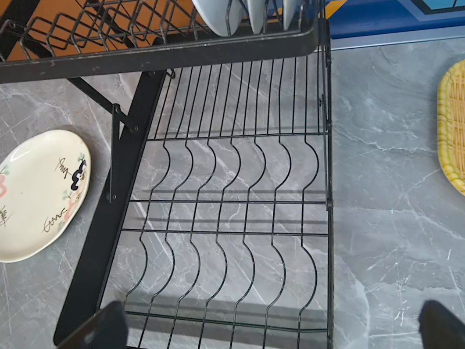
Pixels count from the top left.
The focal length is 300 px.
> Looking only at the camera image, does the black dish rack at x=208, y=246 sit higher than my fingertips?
yes
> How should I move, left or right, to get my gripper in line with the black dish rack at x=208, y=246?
left
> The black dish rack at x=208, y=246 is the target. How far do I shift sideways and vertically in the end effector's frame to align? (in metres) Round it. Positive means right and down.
-0.09, 0.19
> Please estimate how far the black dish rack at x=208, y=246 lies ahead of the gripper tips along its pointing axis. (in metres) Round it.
0.23
